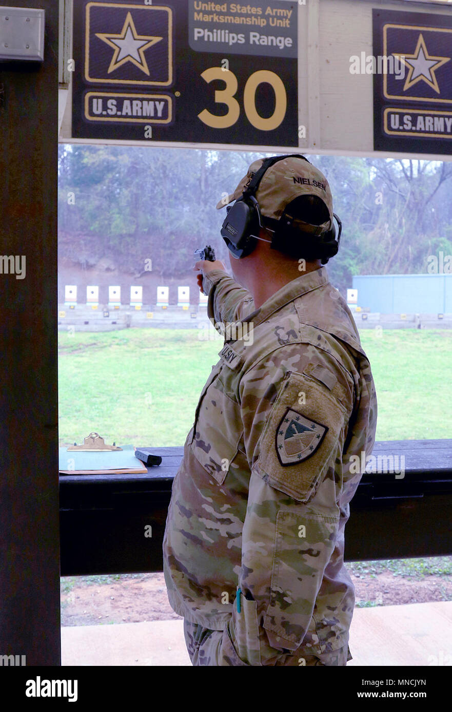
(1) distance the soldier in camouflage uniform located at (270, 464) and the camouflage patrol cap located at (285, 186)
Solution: around 55 cm
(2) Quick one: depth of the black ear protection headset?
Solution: around 173 cm
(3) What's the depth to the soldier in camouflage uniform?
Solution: around 154 cm
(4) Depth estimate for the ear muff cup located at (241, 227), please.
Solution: around 175 cm
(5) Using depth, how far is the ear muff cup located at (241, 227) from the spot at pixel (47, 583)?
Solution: around 92 cm
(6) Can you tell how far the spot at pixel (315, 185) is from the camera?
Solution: around 176 cm
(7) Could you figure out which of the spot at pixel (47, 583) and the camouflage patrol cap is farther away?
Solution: the spot at pixel (47, 583)
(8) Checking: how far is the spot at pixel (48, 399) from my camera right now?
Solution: around 204 cm
